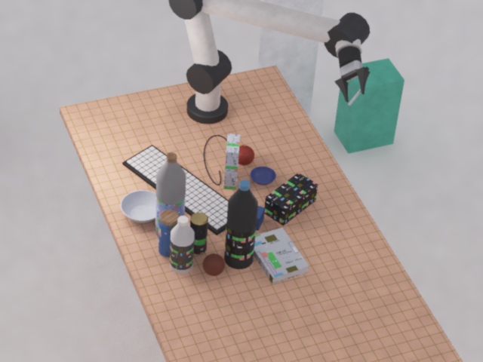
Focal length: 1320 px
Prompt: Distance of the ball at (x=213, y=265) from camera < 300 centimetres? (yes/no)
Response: No

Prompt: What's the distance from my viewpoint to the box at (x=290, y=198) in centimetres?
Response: Around 407 centimetres

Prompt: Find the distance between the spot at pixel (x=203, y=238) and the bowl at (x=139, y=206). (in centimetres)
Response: Around 29 centimetres

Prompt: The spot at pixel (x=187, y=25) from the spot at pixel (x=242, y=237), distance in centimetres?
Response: Around 79 centimetres

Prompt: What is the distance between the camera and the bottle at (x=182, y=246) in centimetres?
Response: Around 384 centimetres

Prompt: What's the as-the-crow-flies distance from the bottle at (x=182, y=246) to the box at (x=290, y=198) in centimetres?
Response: Around 42 centimetres

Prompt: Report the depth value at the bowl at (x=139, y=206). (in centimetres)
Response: Around 411 centimetres

